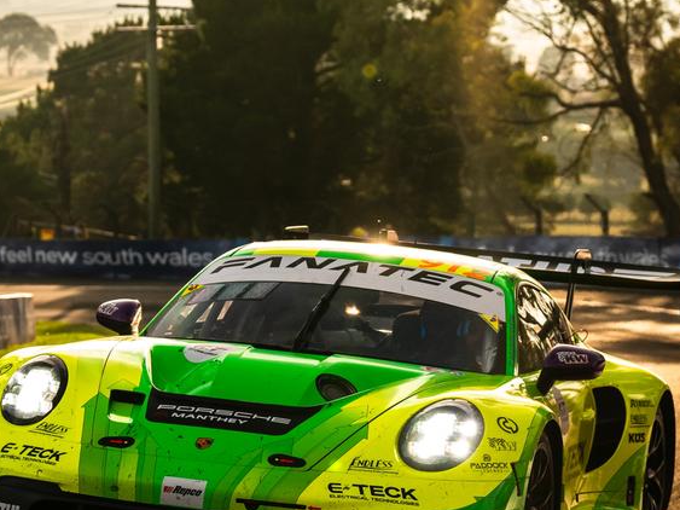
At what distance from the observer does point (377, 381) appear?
6968mm

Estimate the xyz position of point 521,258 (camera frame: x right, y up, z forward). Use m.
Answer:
(1.02, -0.02, 10.13)

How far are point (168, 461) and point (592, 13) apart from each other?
56.9 metres

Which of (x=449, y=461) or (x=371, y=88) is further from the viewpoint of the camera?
(x=371, y=88)

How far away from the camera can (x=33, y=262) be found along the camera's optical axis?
60.5m

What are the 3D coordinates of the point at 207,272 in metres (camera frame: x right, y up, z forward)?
(-0.63, -0.08, 8.56)

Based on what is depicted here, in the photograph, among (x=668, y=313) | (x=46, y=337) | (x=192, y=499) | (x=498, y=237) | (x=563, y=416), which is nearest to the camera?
(x=192, y=499)

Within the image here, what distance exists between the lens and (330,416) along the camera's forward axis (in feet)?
21.9

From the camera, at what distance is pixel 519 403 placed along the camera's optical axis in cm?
704

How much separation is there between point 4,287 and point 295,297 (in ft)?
139

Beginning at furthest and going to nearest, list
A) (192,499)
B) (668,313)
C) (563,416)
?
(668,313) > (563,416) > (192,499)

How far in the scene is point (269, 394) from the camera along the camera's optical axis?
676 centimetres

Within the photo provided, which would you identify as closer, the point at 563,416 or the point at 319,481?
the point at 319,481

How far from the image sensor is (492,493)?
6.49 metres

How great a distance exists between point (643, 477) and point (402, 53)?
220 feet

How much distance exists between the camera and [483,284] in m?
8.22

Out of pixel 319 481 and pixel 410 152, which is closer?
pixel 319 481

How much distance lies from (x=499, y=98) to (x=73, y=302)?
27293 mm

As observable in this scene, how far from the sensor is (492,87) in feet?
219

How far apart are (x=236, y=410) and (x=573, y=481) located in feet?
5.66

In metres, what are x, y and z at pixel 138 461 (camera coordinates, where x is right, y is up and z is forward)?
(-0.73, -0.74, 6.48)

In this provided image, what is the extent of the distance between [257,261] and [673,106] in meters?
55.6

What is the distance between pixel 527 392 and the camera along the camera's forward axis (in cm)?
737
